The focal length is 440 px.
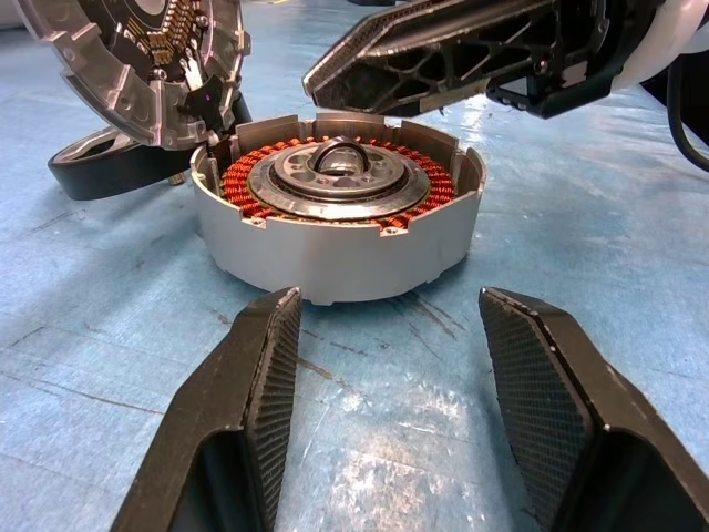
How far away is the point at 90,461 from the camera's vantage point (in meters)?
0.092

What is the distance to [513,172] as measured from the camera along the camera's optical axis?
8.71 inches

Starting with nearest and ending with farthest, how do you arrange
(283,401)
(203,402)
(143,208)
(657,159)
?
1. (203,402)
2. (283,401)
3. (143,208)
4. (657,159)

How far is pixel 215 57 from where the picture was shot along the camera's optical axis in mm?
151

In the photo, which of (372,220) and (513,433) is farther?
(372,220)

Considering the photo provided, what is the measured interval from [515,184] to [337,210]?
0.122 meters

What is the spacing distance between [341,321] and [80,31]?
3.88 inches

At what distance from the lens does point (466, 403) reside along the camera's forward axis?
0.107 m

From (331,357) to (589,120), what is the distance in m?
0.281

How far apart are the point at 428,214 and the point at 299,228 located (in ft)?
0.107

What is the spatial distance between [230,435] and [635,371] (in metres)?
0.110

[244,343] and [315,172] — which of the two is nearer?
[244,343]

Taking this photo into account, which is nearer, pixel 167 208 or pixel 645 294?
pixel 645 294

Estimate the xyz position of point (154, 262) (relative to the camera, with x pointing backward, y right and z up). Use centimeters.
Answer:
(-15.0, -6.9, 0.3)

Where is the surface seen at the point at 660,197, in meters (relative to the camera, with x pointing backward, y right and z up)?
(-0.204, 0.147, 0.035)

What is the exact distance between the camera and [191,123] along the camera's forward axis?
140mm

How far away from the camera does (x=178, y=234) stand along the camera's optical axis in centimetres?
16.4

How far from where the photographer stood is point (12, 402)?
103 mm

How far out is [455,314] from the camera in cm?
13.4

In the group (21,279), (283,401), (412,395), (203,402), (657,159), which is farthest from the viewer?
(657,159)

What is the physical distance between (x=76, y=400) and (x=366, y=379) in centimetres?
7.1

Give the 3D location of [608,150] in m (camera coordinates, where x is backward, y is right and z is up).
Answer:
(-0.253, 0.150, 0.071)

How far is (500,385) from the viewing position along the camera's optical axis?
4.04 inches
